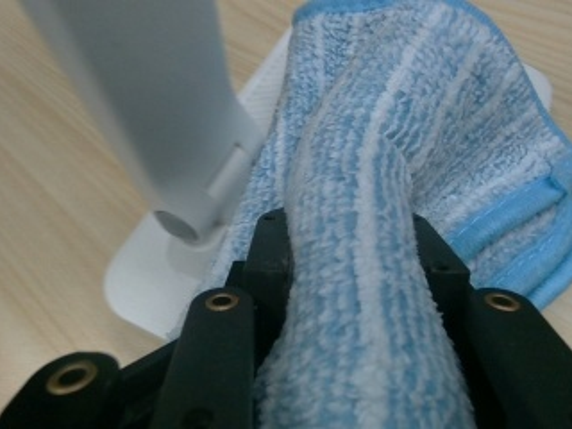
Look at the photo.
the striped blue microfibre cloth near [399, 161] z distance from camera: 0.09 metres
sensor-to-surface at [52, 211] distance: 0.16 metres
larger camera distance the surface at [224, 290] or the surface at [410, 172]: the surface at [410, 172]
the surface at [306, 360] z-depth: 0.06 metres
